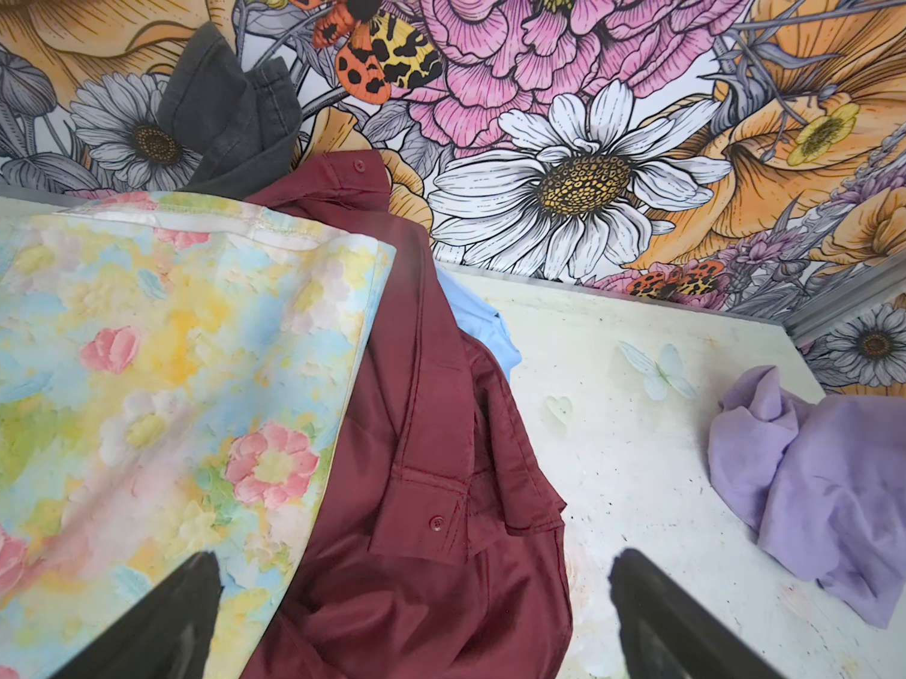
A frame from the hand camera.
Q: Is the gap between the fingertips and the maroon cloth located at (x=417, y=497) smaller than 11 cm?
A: no
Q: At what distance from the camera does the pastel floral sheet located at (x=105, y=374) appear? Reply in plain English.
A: Its depth is about 23.7 cm.
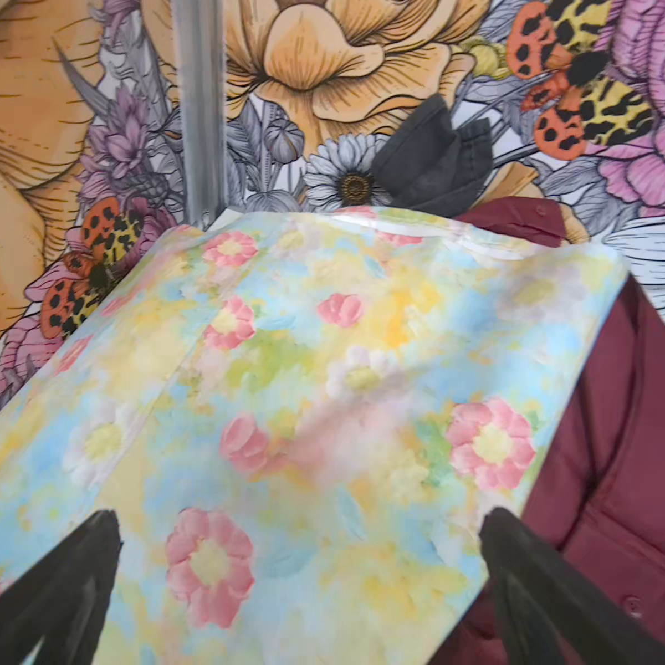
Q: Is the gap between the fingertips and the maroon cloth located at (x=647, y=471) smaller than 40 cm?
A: yes
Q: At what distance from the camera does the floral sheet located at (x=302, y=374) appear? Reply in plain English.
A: Its depth is about 23.9 cm.
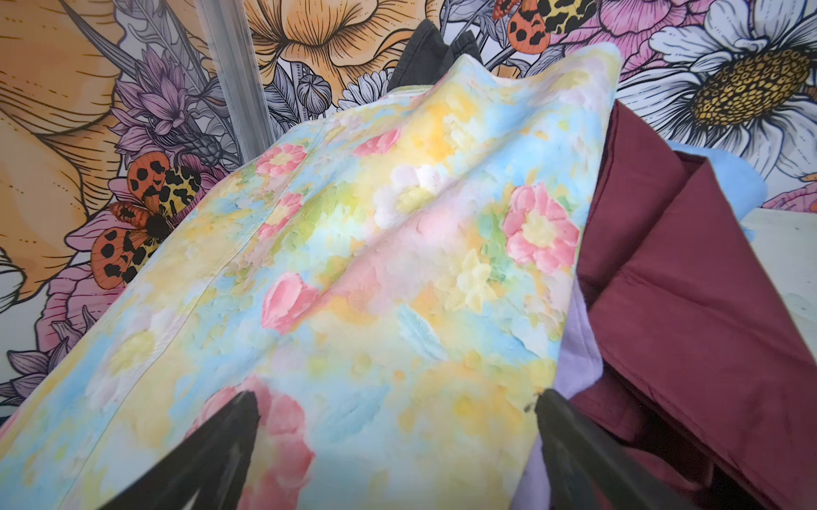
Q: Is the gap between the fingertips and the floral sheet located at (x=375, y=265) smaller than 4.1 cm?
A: no
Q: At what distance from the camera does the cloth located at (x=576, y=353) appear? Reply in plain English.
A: Its depth is about 15.0 cm.
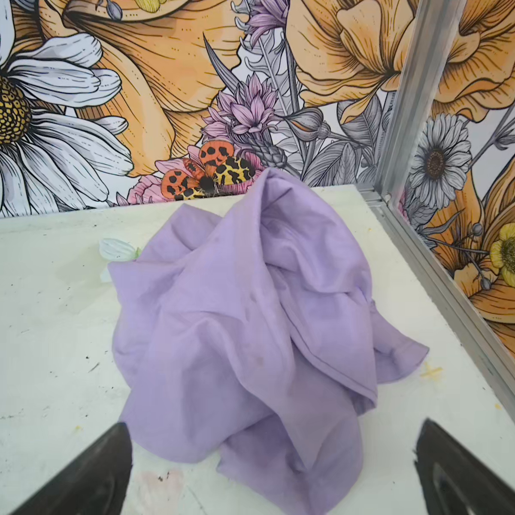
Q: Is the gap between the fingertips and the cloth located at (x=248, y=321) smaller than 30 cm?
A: yes
